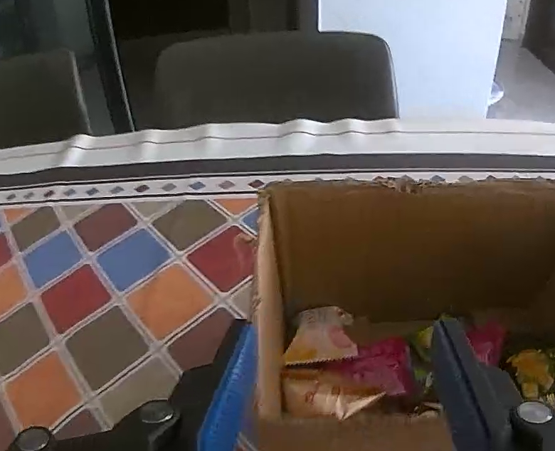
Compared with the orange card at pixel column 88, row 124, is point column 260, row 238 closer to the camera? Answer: This photo doesn't show any orange card.
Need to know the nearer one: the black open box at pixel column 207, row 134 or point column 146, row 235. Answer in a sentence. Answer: I can't find the black open box in this picture.
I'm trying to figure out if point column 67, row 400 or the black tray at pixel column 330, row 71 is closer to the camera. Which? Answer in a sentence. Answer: This image doesn't seem to have a black tray in it.
